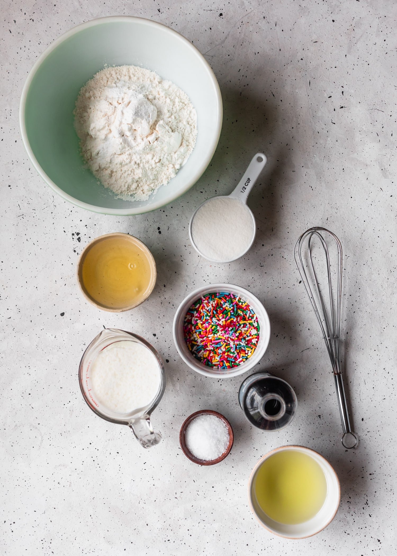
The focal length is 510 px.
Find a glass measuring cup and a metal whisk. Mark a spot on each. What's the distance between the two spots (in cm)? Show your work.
Glass measuring cup: pixel (108, 415), depth: about 52.8 cm
Metal whisk: pixel (325, 314), depth: about 57.0 cm
Difference across the image: about 25.6 cm
Depth difference = 57.0 - 52.8 = 4.2 cm
Total distance = sqrt(difference across the image^2 + depth difference^2) = sqrt(25.6^2 + 4.2^2) = 25.9 cm
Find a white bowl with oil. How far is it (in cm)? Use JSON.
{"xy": [313, 520], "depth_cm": 54.1}
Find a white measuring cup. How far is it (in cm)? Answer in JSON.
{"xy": [239, 196], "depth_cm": 54.9}
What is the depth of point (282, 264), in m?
0.572
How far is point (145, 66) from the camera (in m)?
0.538
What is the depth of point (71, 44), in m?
0.503
